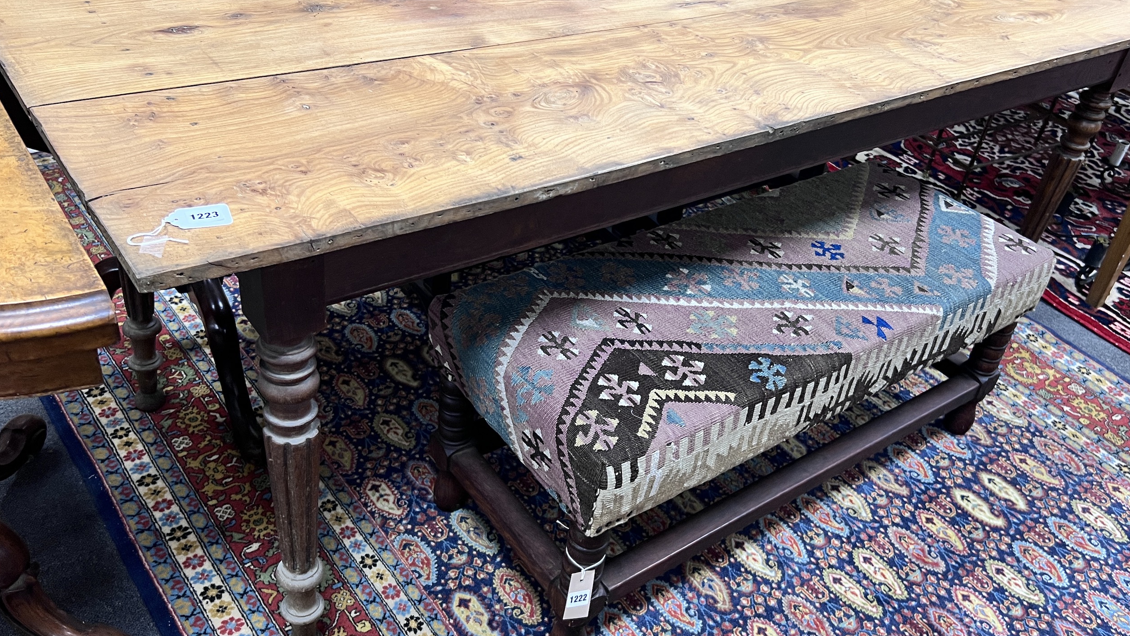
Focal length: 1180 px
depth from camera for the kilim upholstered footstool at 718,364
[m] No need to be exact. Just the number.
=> 1.87
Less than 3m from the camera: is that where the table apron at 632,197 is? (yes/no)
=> yes
